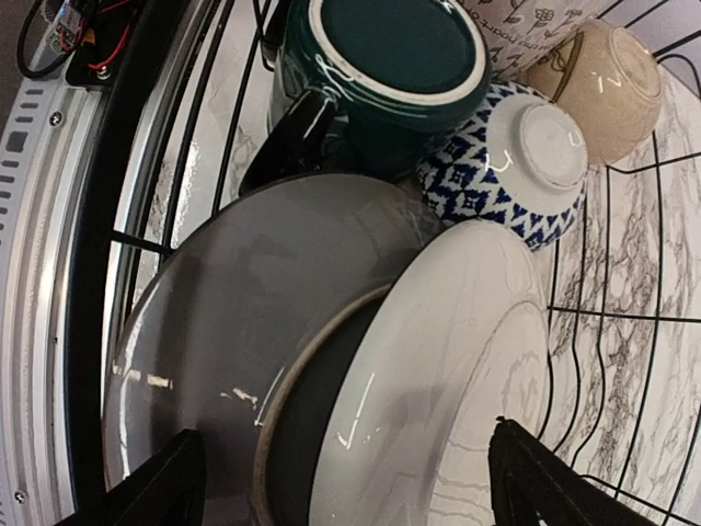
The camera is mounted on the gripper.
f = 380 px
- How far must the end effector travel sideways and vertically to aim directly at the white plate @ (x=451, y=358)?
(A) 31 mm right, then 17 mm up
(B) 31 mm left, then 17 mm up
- A
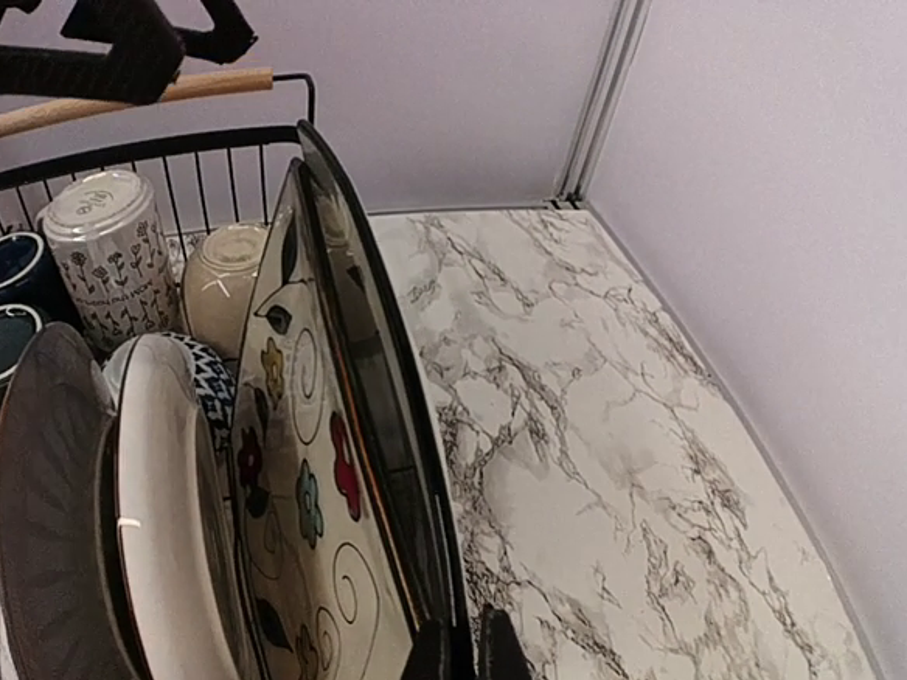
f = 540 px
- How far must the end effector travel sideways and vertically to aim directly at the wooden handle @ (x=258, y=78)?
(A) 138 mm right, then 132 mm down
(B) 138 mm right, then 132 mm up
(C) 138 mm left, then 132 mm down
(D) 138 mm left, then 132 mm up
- D
